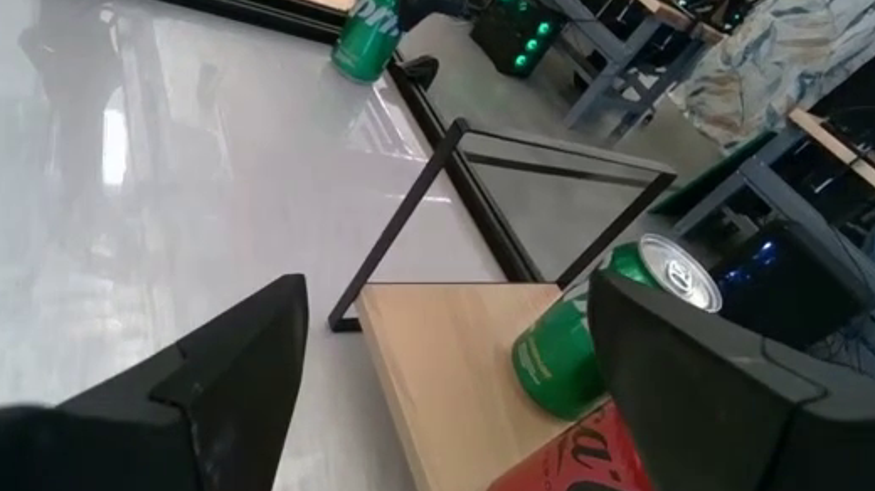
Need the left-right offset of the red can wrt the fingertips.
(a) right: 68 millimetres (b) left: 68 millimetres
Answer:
a
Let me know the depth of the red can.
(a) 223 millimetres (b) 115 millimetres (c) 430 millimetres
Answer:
a
